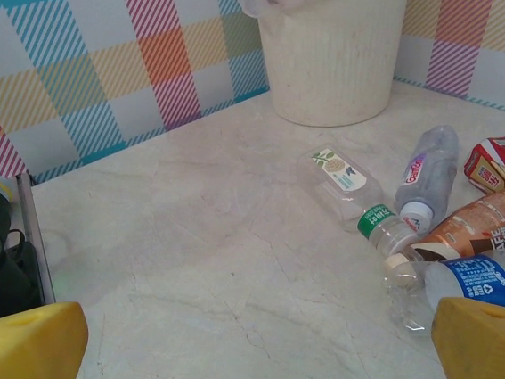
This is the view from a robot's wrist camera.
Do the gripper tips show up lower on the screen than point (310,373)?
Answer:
No.
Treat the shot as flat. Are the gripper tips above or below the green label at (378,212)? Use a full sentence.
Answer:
The gripper tips appear below the green label at (378,212) in the shot.
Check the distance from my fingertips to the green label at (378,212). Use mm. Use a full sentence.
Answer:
Right now, the green label at (378,212) is 304 millimetres from the gripper tips.
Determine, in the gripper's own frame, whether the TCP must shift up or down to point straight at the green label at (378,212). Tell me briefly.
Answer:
The gripper should go down.
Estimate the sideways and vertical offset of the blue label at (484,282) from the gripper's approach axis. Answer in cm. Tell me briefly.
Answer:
Move 18.0 centimetres right and 11.5 centimetres down.
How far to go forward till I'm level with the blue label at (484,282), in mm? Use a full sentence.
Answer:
To be level with the blue label at (484,282), the gripper must still advance 145 millimetres.
